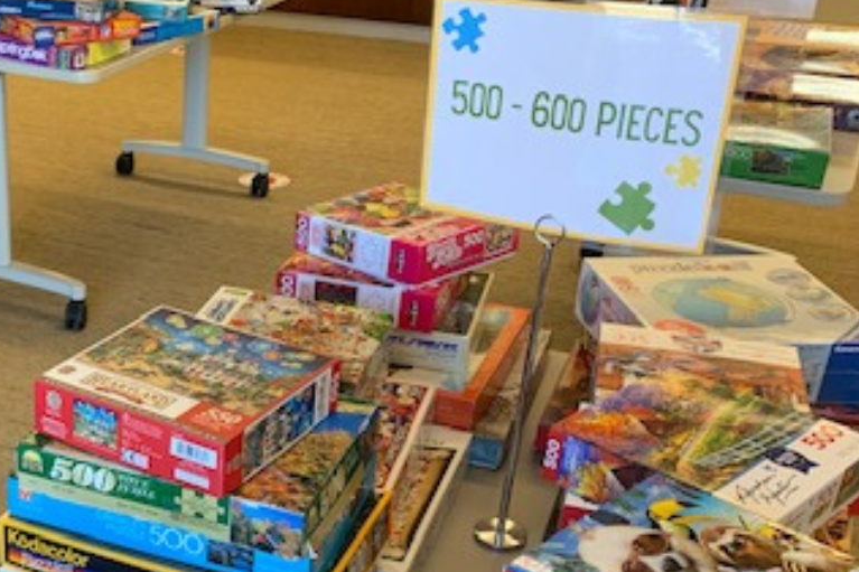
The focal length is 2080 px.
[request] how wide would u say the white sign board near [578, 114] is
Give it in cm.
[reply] 26.9 centimeters
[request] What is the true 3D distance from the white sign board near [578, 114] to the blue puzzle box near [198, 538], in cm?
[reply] 51.9 centimeters
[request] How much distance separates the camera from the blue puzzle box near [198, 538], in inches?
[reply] 71.9 inches
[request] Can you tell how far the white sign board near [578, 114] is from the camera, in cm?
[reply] 188.9 centimeters
